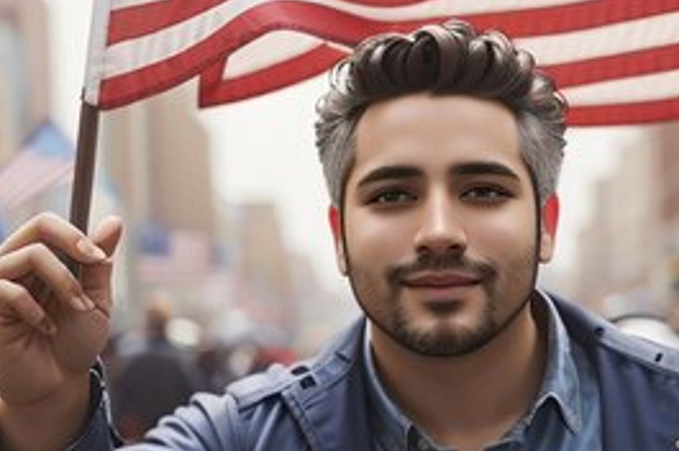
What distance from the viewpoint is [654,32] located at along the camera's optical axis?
3942mm

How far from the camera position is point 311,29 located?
3.44 metres

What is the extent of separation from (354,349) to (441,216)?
1.13ft

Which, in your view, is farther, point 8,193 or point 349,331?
point 8,193

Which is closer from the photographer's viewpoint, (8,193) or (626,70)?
(626,70)

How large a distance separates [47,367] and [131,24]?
1.12 metres

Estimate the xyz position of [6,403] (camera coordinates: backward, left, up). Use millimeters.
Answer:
(-2278, 452, -243)

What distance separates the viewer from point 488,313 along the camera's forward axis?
2.45m

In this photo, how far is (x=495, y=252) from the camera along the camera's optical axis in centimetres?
247

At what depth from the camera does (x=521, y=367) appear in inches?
103

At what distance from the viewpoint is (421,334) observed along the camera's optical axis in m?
2.43

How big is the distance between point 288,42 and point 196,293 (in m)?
47.9

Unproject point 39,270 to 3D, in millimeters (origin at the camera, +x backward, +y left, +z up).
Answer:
(-2251, 401, -61)

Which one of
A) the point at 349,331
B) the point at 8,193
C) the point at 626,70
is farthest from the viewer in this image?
the point at 8,193

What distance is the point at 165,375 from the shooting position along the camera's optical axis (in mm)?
12600

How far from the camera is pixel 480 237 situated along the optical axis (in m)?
2.47

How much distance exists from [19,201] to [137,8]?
1028cm

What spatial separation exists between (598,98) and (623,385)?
152 cm

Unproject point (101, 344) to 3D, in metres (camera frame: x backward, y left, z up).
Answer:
(-2.30, 0.33, -0.16)

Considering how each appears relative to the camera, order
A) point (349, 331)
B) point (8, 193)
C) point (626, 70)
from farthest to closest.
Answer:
point (8, 193), point (626, 70), point (349, 331)

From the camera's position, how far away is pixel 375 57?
255 cm

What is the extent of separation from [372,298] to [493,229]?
0.21 metres
